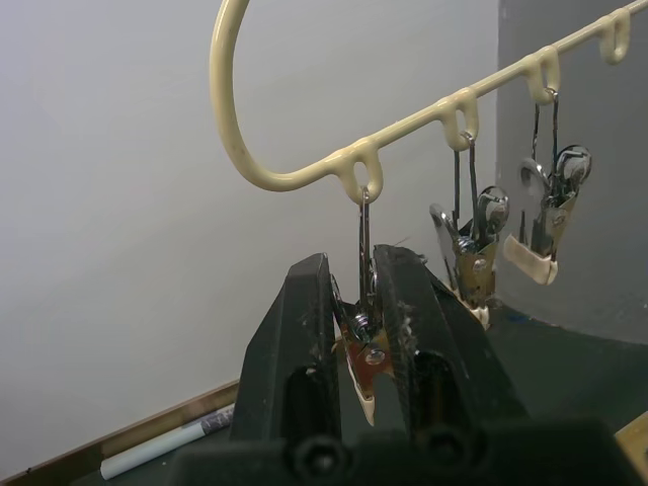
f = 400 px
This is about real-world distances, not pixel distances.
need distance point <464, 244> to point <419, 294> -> Looks like 8.1 cm.
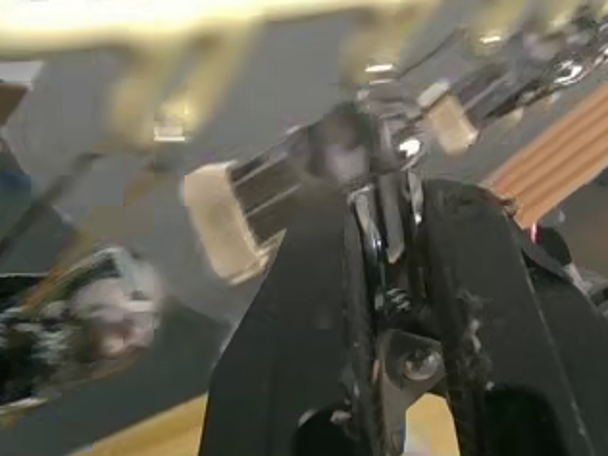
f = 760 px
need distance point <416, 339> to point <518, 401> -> Looks like 3.3 cm.
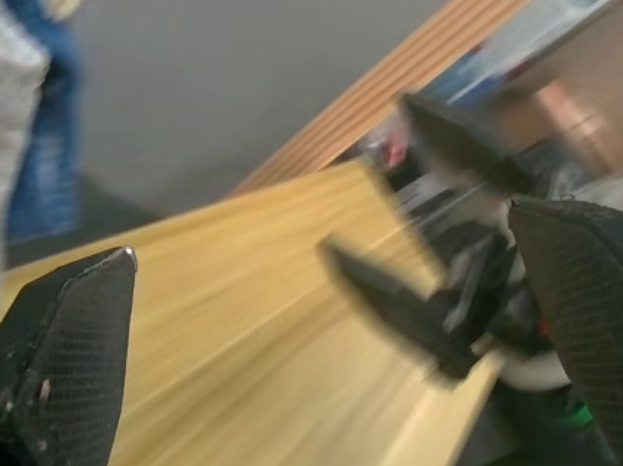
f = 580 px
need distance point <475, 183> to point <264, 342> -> Looks like 20.8 cm.
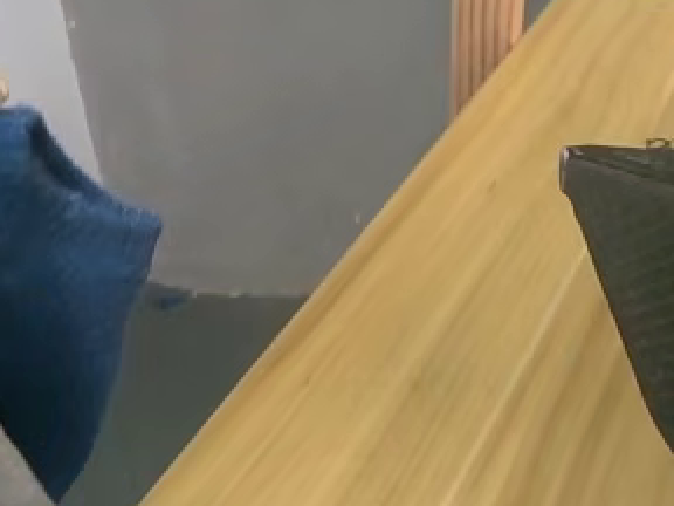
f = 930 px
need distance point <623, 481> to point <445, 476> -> Looks like 6.1 cm.
